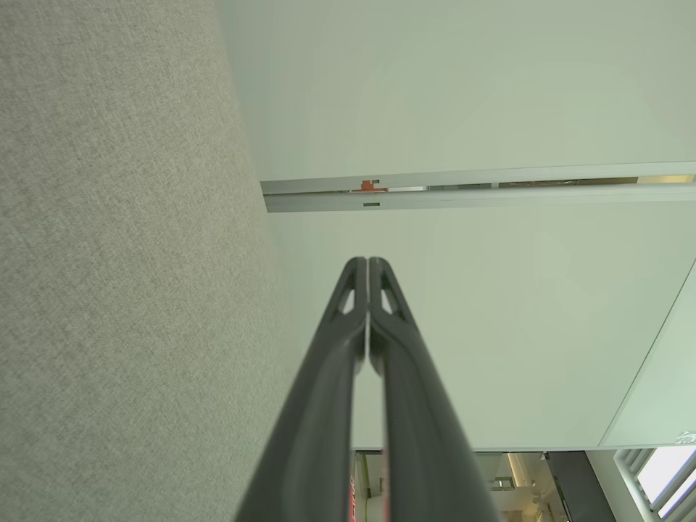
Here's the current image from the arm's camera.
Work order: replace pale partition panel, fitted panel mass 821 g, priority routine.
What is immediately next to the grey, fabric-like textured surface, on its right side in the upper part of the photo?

A smooth, pale panel is next to the grey textured surface.

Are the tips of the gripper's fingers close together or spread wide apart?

The tips of the gripper's fingers are close together.

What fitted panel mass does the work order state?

The work order states a fitted panel mass of 821 g.

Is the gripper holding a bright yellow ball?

No, it is not.

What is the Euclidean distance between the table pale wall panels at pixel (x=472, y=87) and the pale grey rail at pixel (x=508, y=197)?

23.4 cm

